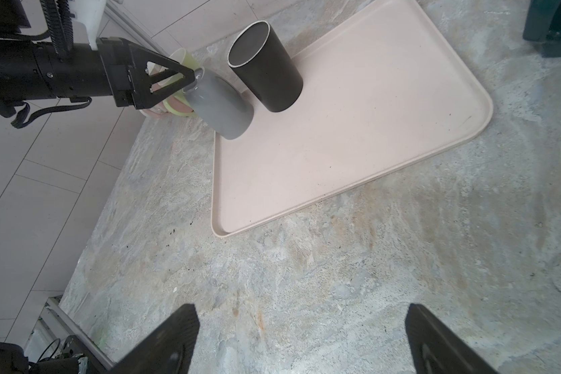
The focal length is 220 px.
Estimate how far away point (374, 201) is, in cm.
25.8
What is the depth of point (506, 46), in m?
0.245
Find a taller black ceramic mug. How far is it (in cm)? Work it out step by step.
Pixel: (259, 60)
Edge pixels: (246, 84), (286, 52)
Span in the image = sqrt((286 - 246)**2 + (84 - 52)**2) = 51 px
Physical span ~ 7.5 cm
Distance from the camera = focal length * physical span / span in the image = 220 * 7.5 / 51 = 32.4 cm
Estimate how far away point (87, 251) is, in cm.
57.6
